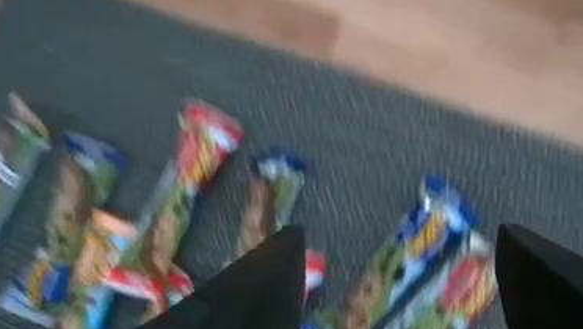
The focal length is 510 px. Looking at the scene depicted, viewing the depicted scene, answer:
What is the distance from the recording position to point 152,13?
39.0 cm

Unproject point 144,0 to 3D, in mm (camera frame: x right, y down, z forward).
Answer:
(-109, -124, 394)

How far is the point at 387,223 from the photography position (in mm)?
340

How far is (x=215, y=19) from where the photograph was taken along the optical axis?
0.379 metres

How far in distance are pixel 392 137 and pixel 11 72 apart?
0.299 m

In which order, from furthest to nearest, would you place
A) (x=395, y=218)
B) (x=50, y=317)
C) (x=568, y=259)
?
(x=50, y=317)
(x=395, y=218)
(x=568, y=259)

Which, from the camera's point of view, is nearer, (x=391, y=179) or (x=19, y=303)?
(x=391, y=179)

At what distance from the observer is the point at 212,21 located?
380 mm

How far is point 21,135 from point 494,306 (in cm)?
36.2

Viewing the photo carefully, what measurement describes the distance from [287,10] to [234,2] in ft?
0.132

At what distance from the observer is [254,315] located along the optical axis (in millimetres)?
69

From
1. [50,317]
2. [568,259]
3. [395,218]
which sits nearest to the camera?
[568,259]

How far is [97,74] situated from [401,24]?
0.230 meters

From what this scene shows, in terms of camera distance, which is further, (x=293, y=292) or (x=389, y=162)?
(x=389, y=162)

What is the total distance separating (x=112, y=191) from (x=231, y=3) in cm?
16.3

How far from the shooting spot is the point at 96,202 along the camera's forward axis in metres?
0.380

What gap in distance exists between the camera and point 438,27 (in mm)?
344

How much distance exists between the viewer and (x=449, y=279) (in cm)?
31.5

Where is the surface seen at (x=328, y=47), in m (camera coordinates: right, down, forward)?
(0.028, -0.084, 0.363)

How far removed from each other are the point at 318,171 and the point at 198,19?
14.6 cm

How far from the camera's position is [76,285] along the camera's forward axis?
37.5cm

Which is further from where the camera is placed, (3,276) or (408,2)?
(3,276)

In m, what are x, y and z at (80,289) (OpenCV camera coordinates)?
(-0.146, 0.087, 0.374)
